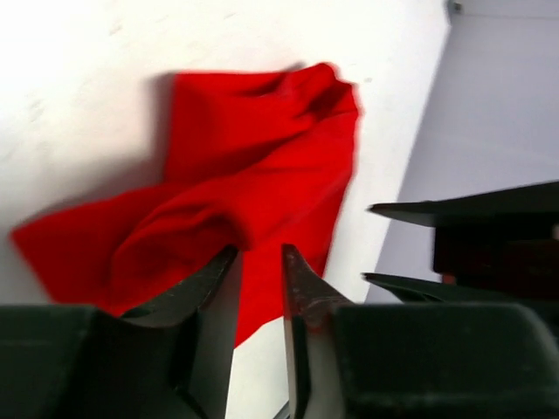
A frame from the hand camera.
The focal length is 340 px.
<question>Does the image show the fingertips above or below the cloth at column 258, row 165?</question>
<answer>below</answer>
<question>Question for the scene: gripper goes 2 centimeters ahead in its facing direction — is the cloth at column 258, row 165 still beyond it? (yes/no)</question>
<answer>yes</answer>
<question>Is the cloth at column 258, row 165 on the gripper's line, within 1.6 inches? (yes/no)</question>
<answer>yes</answer>
